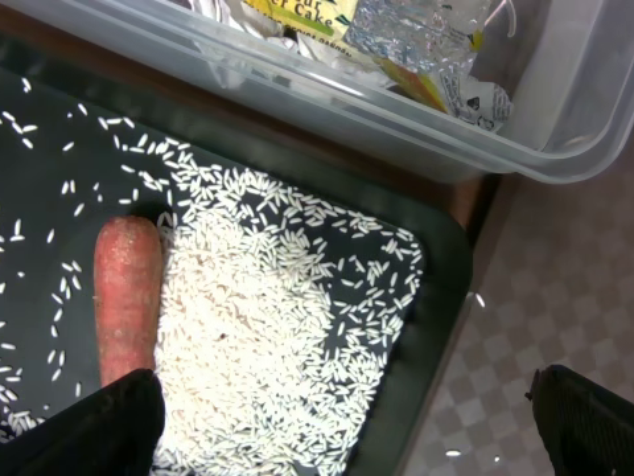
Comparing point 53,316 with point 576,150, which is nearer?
point 576,150

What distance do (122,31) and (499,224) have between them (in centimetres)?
18.9

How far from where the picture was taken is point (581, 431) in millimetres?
69

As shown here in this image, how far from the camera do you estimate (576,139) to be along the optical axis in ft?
0.417

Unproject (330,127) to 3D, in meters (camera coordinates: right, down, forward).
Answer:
(0.007, -0.050, 0.195)

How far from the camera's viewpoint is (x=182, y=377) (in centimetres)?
20.3

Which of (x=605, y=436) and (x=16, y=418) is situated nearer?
(x=605, y=436)

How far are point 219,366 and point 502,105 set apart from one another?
0.168m

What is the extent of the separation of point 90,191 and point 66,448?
0.542 feet

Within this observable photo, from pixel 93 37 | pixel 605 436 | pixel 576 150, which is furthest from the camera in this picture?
pixel 93 37

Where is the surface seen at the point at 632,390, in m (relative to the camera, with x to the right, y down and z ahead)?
(0.161, 0.078, 0.207)

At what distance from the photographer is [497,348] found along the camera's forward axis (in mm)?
208

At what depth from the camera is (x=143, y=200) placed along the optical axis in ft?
0.693

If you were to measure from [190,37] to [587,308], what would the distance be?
21.3cm

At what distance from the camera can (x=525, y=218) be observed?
8.21 inches

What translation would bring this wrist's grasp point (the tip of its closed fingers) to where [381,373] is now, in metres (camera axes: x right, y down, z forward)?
(0.026, 0.032, 0.113)

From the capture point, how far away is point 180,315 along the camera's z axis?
20.3 centimetres

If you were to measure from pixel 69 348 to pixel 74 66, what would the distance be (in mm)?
134

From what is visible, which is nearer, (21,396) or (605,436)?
(605,436)

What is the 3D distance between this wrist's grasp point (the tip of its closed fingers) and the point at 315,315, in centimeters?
11.4

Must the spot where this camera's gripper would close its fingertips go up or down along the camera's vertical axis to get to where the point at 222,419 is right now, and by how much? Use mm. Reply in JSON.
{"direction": "down", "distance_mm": 53}

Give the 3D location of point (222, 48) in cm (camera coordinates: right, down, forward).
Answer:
(-2.6, -5.3, 12.2)

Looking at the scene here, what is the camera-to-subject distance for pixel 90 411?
7.8cm

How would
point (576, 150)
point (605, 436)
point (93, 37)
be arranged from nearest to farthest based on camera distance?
point (605, 436)
point (576, 150)
point (93, 37)

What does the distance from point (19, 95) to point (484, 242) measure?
0.775ft

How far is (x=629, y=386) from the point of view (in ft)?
0.678

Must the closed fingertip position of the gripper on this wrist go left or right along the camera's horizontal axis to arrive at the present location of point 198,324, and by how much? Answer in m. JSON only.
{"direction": "left", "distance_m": 0.060}
